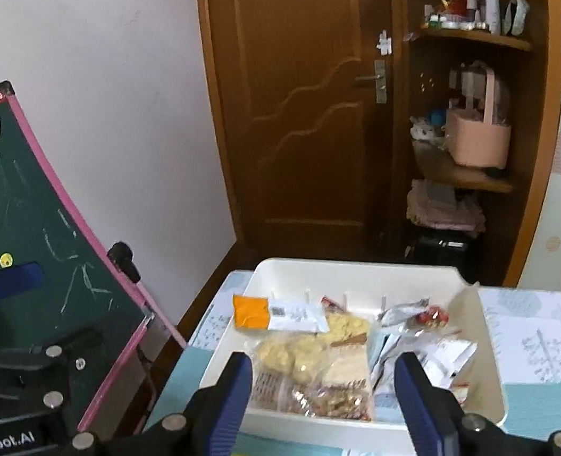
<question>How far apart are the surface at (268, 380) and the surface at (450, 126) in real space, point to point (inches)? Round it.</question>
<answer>About 39 inches.</answer>
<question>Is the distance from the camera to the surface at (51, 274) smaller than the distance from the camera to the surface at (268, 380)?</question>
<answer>No.</answer>
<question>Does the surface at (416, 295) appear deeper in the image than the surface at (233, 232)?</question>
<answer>No.</answer>
